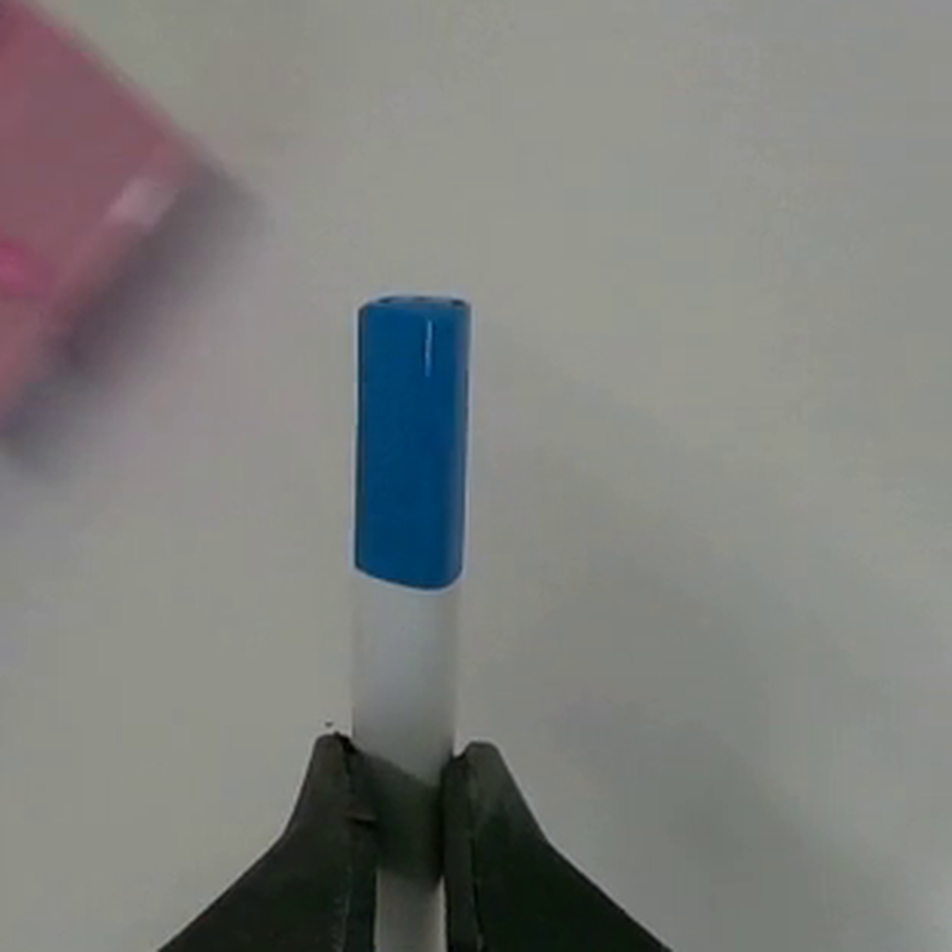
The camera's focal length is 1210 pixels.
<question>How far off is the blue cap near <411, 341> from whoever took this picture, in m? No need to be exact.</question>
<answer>0.12 m</answer>
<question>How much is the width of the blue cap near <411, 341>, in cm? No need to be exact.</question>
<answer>1 cm</answer>
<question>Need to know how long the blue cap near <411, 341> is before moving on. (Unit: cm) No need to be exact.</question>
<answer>3 cm</answer>
